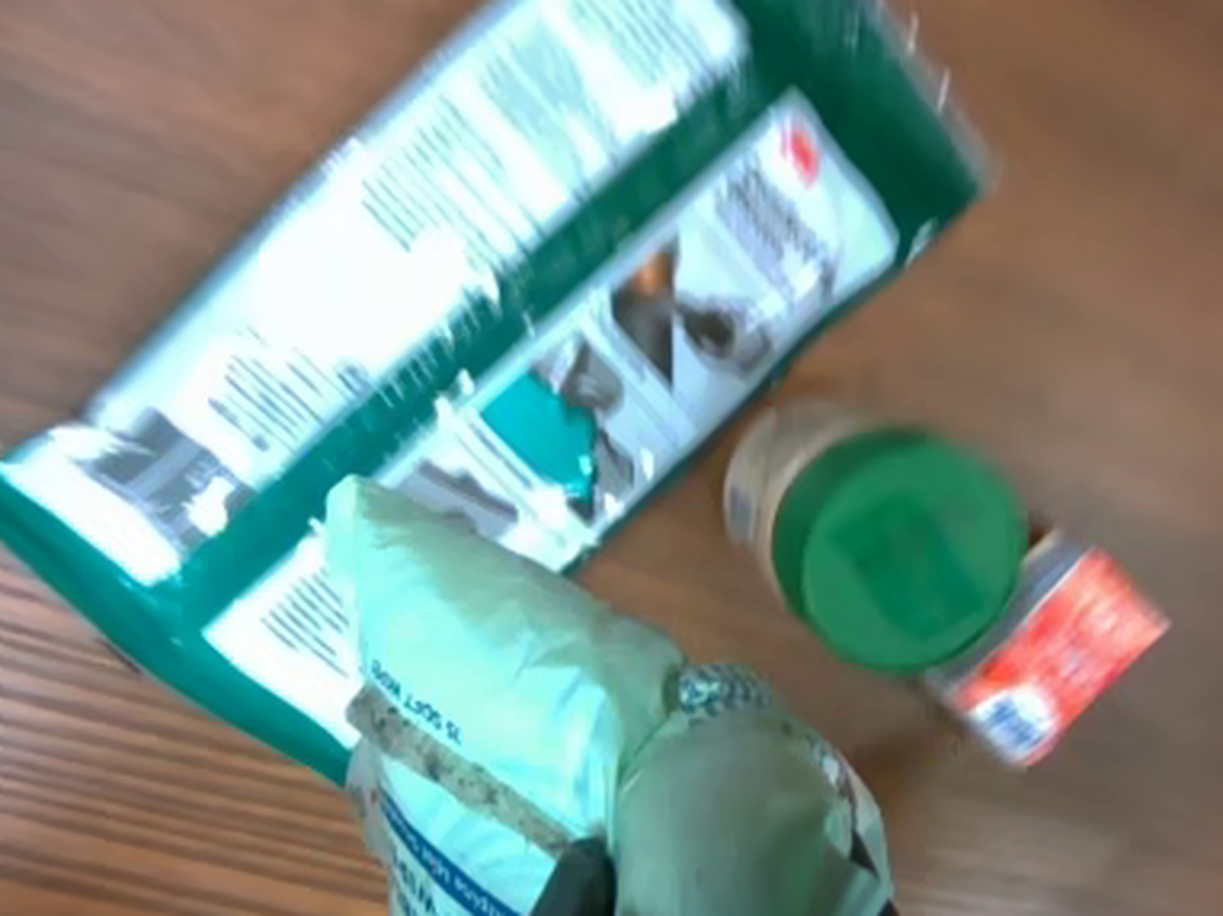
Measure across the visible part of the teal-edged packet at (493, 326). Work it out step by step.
Actual size ~ 13.4 cm
Edges: (335, 152), (647, 495)
Size in the image = sqrt((647 - 335)**2 + (495 - 152)**2) = 464 px
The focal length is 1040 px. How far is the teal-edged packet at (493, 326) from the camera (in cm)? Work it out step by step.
Depth = focal length * actual size / size in the image = 1040 * 13.4 / 464 = 30.0 cm
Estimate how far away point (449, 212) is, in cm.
29.5
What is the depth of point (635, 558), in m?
0.352
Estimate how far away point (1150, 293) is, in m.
0.372
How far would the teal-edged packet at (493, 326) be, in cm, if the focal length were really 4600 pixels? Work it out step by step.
Depth = focal length * actual size / size in the image = 4600 * 13.4 / 464 = 132.8 cm
